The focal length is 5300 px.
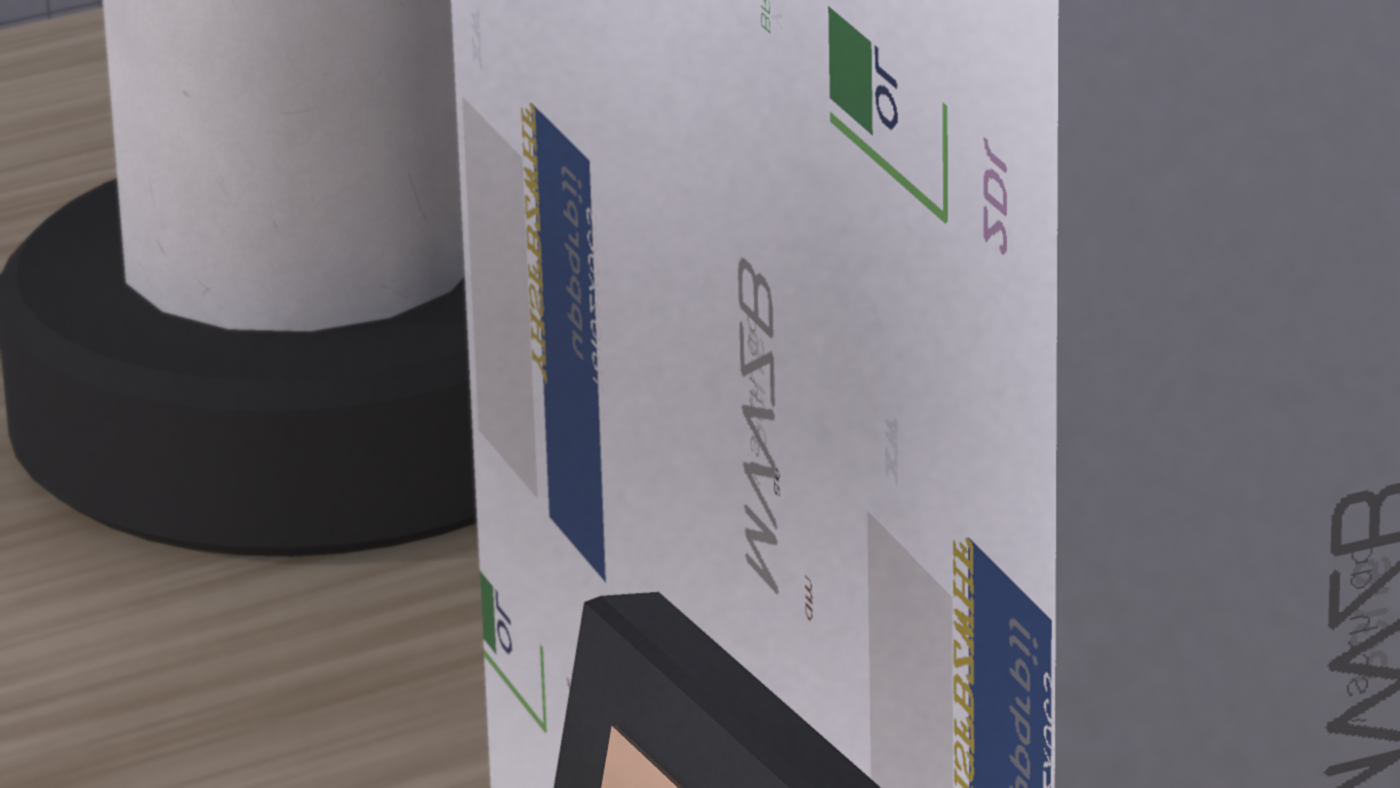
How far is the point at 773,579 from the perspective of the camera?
0.653 m

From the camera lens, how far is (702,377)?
66.3cm

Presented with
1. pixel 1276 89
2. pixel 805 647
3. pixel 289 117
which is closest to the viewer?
pixel 1276 89

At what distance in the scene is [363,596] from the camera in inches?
36.45

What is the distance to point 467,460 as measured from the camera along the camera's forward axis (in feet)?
3.076

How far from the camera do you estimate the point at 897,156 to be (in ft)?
1.932

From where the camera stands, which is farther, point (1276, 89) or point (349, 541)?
point (349, 541)

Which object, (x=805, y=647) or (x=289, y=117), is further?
(x=289, y=117)

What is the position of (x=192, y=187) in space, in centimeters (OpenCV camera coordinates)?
(-8.9, -3.6, 93.4)

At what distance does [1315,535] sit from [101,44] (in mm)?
612

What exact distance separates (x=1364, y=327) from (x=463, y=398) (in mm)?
377

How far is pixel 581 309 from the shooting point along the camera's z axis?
0.701m

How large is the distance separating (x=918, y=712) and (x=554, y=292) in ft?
0.382

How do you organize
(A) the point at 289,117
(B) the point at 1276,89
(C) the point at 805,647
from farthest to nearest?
(A) the point at 289,117 → (C) the point at 805,647 → (B) the point at 1276,89

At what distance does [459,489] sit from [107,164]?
0.615ft

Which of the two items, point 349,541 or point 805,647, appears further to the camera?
point 349,541

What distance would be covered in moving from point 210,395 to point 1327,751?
1.203ft

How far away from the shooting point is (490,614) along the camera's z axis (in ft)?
2.515

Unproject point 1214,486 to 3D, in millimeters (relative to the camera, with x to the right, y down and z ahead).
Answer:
(56, 10, 574)

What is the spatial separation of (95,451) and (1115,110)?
1.379 feet

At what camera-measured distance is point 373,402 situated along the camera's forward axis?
0.924 meters

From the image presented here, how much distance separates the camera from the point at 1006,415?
0.574 metres

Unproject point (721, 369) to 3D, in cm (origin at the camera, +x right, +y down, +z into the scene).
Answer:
(0.3, -0.3, 65.5)
